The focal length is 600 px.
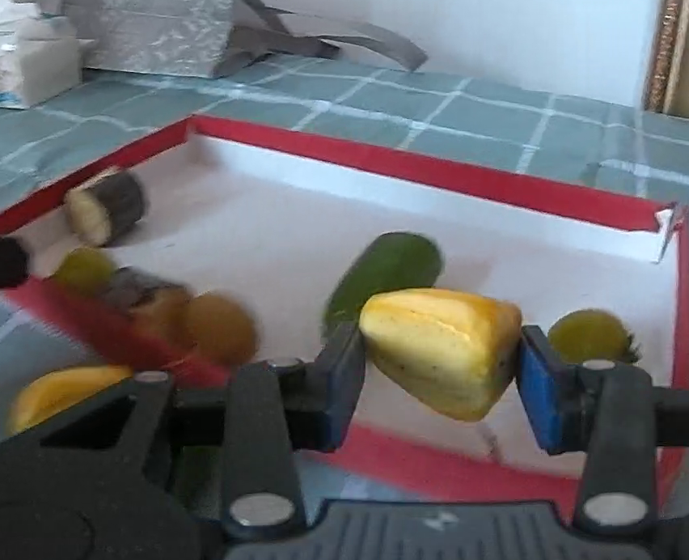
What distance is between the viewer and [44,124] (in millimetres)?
475

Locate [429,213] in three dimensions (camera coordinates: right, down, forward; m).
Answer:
(0.048, -0.038, 0.340)

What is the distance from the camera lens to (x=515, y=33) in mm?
706

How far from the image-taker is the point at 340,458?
19.6 centimetres

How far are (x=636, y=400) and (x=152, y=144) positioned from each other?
349 mm

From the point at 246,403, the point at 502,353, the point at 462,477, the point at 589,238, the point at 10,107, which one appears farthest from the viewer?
the point at 10,107

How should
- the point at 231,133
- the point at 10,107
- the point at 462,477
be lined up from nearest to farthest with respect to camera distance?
the point at 462,477 → the point at 231,133 → the point at 10,107

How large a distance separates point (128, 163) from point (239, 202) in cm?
7.6

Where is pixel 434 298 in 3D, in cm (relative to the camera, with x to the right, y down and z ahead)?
(1.9, 0.4, 13.0)

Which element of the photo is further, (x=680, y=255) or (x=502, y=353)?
(x=680, y=255)

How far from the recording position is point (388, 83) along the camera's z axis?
0.58m

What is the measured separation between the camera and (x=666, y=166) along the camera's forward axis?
0.42m

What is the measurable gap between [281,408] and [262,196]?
0.29m

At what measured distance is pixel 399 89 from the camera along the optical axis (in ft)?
1.83

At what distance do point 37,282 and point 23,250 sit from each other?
0.04m

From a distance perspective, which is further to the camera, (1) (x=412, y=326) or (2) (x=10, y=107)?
(2) (x=10, y=107)

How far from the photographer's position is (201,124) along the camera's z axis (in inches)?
15.51

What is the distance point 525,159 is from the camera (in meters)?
0.43

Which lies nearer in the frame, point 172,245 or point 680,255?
point 680,255

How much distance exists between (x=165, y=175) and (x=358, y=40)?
31.3 centimetres

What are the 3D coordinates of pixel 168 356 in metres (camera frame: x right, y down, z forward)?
(-0.061, 0.027, 0.203)

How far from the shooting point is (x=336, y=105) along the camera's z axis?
1.645ft

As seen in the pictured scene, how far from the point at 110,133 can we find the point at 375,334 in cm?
40.1
